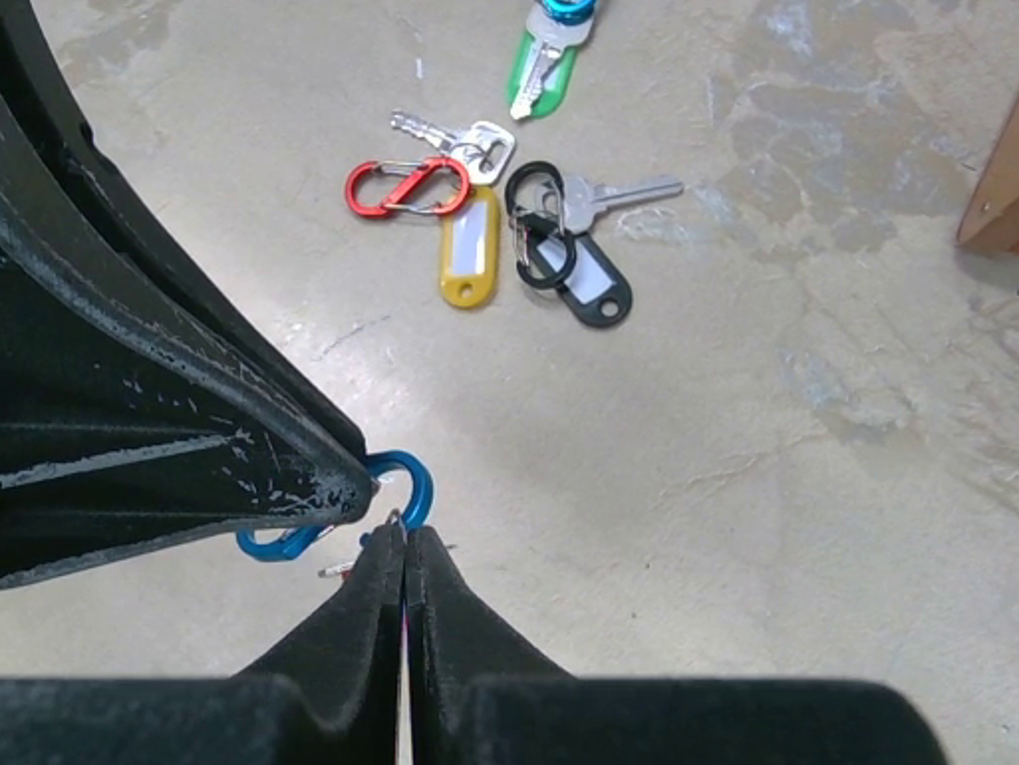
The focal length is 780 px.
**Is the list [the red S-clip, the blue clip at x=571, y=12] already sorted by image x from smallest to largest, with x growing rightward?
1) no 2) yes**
2) yes

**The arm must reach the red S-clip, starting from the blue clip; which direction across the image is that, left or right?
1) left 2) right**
1) left

